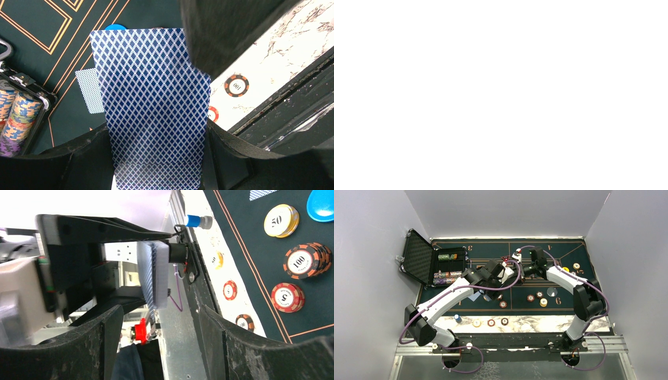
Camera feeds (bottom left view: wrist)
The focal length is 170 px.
Tell me the sideways offset of the blue disc located at <322, 203> relative to the end effector. Answer: 18.1 centimetres right.
